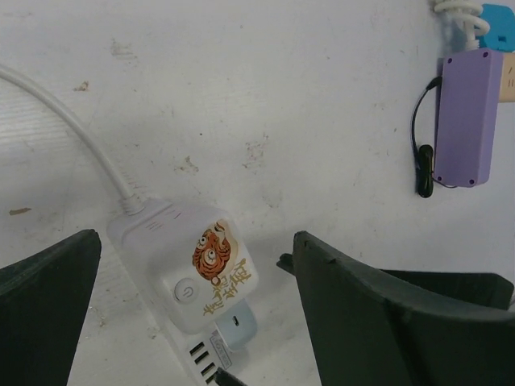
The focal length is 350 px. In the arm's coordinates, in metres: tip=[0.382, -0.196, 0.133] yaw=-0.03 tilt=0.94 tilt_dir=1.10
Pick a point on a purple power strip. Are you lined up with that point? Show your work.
Purple power strip: pixel (473, 68)
Going straight down, the gripper lands at: (116, 210)
Offset right in the picture ≈ 0.404 m
Offset up in the picture ≈ 0.152 m
Picture right, in the arm's axes = (cos(yaw), sin(yaw)) = (cos(-0.03), sin(-0.03)) = (1.000, -0.030)
Picture up, in the arm's axes = (-sin(yaw), cos(yaw)) = (0.030, 1.000)
Move = offset right × picture right + offset up × picture up = 0.404 × (1.000, -0.030) + 0.152 × (0.030, 1.000) = (0.409, 0.140) m
Target = tip + move = (0.382, -0.196) + (0.409, 0.140) = (0.791, -0.056) m
Length of the move = √(0.409² + 0.140²) = 0.432 m
Lined up (within 0.02 m)? 0.432 ≥ 0.02, so no
